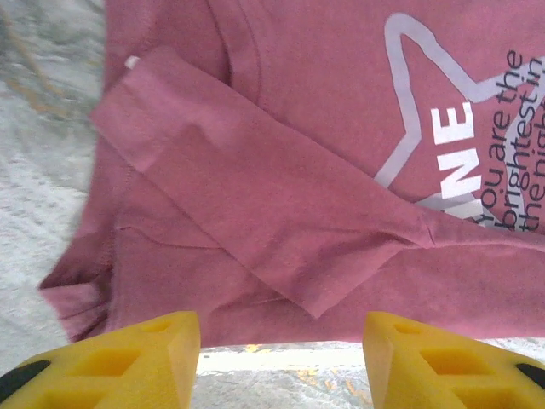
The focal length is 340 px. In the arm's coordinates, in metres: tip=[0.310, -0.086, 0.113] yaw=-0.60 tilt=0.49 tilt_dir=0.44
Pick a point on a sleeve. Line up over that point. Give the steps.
Sleeve: at (256, 214)
Going straight down, the gripper lands at: (235, 263)
Offset right in the picture ≈ 0.012 m
Offset up in the picture ≈ 0.027 m
Picture right, in the arm's axes = (cos(yaw), sin(yaw)) = (cos(-0.60), sin(-0.60)) = (0.825, -0.565)
Picture up, in the arm's axes = (-sin(yaw), cos(yaw)) = (0.565, 0.825)
Move = offset right × picture right + offset up × picture up = 0.012 × (0.825, -0.565) + 0.027 × (0.565, 0.825) = (0.025, 0.015) m
New position = tip + move = (0.310, -0.086) + (0.025, 0.015) = (0.335, -0.071) m
Distance to move = √(0.025² + 0.015²) = 0.029 m
Lined up before moving (within 0.02 m)? 0.029 ≥ 0.02, so no
